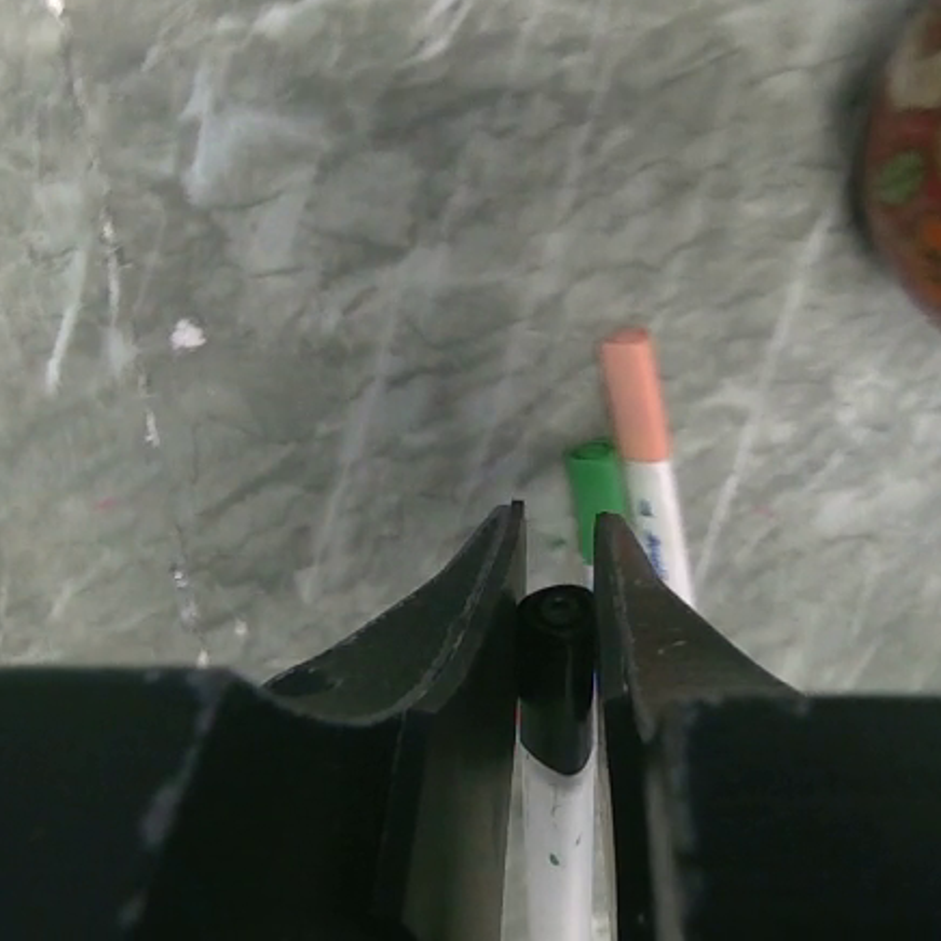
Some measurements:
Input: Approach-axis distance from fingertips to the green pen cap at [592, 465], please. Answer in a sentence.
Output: The gripper's remaining advance to be level with the green pen cap at [592, 465] is 3.8 centimetres.
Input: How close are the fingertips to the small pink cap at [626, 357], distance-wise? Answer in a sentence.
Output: The distance separating the small pink cap at [626, 357] from the fingertips is 5.6 centimetres.
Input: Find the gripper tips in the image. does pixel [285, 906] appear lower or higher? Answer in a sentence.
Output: Pixel [285, 906] is lower in the image.
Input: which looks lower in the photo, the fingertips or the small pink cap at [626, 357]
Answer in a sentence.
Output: The fingertips are lower in the photo.
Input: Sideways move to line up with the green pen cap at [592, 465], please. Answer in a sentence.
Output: The left-right offset of the green pen cap at [592, 465] with respect to the end effector is 0.4 centimetres to the right.
